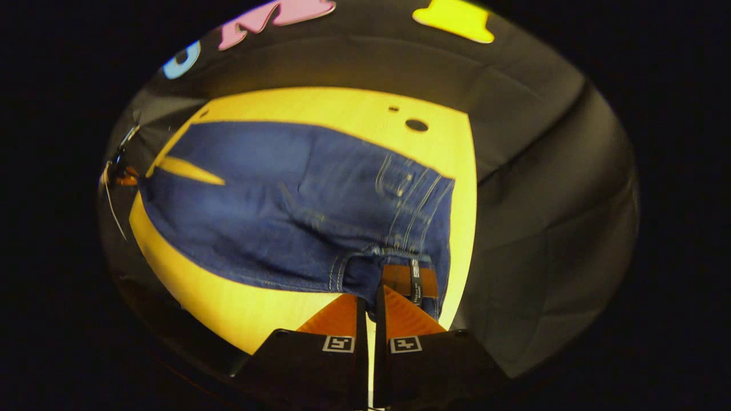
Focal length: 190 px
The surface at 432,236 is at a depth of 0.246 meters.
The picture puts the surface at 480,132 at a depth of 0.419 meters.
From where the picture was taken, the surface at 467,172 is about 0.322 meters away.
